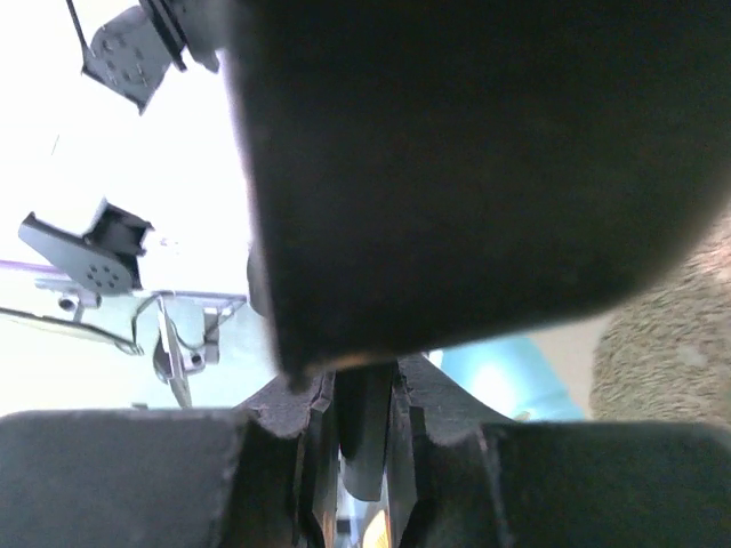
The scoop @ (481,171) to the spot at pixel (194,393), how far? A rough figure will do.
Answer: roughly 1201 millimeters
In the actual world, the spot at pixel (112,387) is how far from the litter box @ (503,378)? A rough figure will do.
Answer: roughly 1259 millimeters
Along the viewing direction, how far away is the litter box @ (503,378)? A rough figure will do.
Answer: roughly 191 millimeters
If I'm looking through this camera, how far away is the scoop @ (481,171)? A rough figure will do.
Answer: roughly 47 millimeters
From where this photo was taken, how far away is the spot at pixel (223,399)? A rough figure will do.
Answer: roughly 1133 millimeters
Is the spot at pixel (112,387) in front of the spot at pixel (0,336), as seen from the camera?
Answer: no
Please tell me the depth of the spot at pixel (290,120) as seen from the camera. A rough figure will do.
Answer: roughly 42 millimeters
Can you see whether the spot at pixel (386,384) or the spot at pixel (194,393) is farther from the camera?
Answer: the spot at pixel (194,393)
